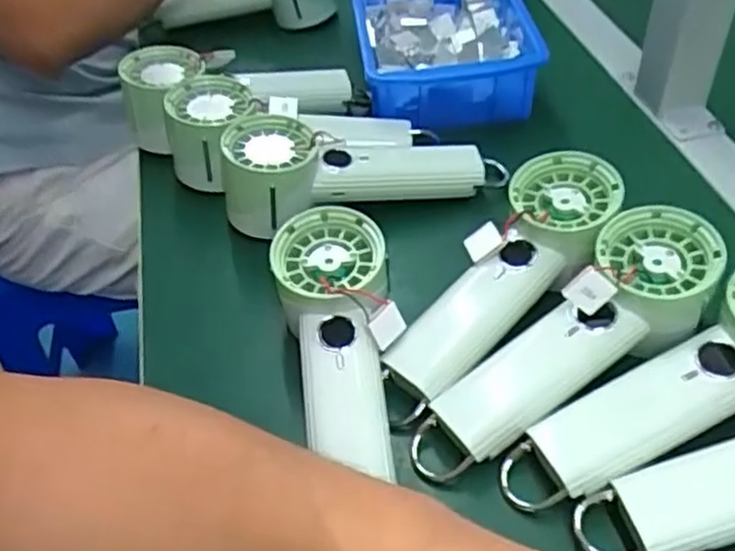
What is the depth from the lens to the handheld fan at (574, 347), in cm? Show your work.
Edges: (700, 215), (435, 482)
Actual size across the line of sight ~ 19.5 cm
Size in pixels = sqrt((700 - 435)**2 + (482 - 215)**2) = 376 px
Focal length ~ 720 px
Depth = focal length * actual size / size in pixels = 720 * 19.5 / 376 = 37.3 cm
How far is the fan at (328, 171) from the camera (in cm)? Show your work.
Edges: (230, 223), (501, 165)
Actual size across the line of sight ~ 18.9 cm
Size in pixels = sqrt((501 - 230)**2 + (223 - 165)**2) = 277 px
Depth = focal length * actual size / size in pixels = 720 * 18.9 / 277 = 49.1 cm
